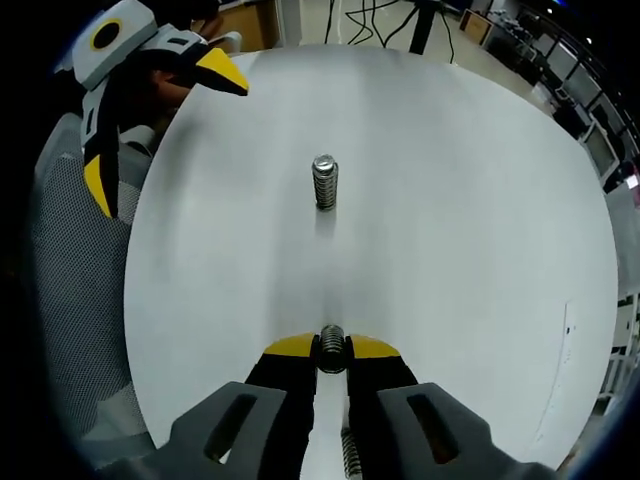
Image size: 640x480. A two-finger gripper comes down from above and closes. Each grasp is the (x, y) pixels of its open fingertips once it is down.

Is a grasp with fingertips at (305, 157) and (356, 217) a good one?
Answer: Yes

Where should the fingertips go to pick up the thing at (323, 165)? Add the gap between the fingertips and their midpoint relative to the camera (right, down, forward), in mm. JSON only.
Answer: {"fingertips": [[291, 197], [358, 178]], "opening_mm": 49, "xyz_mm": [-2, -39, 142]}

